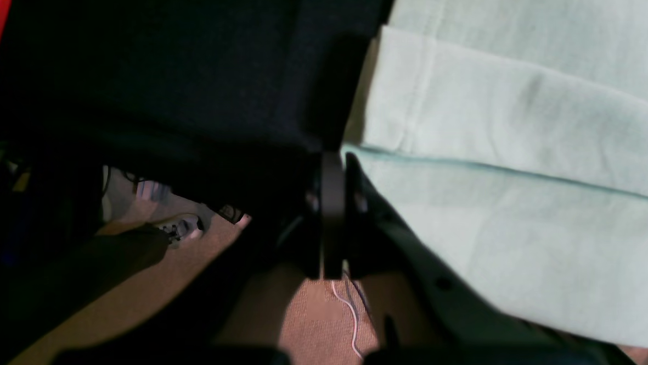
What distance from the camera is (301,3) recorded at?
0.12 metres

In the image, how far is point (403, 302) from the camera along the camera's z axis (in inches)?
2.63

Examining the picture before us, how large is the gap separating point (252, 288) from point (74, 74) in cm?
14.3

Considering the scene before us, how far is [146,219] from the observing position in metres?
0.91

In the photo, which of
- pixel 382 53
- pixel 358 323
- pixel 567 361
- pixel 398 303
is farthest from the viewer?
pixel 358 323

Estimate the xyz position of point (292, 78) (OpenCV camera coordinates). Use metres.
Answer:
(-0.014, -0.045, 0.129)

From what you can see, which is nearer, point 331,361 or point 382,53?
point 382,53

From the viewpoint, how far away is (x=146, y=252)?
738mm

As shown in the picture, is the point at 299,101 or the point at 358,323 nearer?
the point at 299,101

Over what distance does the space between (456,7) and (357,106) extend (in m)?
0.06

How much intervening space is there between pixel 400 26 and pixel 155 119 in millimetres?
115

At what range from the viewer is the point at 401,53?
4.76 inches

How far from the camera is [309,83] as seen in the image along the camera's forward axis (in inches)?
5.08

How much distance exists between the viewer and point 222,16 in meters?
0.13

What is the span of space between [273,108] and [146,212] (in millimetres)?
934

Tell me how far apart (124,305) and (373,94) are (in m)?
1.18

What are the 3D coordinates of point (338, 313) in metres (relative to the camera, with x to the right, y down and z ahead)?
(0.045, 0.394, 0.890)

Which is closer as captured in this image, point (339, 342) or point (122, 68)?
point (122, 68)

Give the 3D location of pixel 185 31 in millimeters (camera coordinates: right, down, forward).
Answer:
(-60, -65, 131)

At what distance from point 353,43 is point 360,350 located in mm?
967

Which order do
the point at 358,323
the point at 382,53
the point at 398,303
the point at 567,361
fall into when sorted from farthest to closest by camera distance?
the point at 358,323, the point at 382,53, the point at 398,303, the point at 567,361

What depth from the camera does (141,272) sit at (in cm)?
95.2

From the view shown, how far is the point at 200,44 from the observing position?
13.1 cm
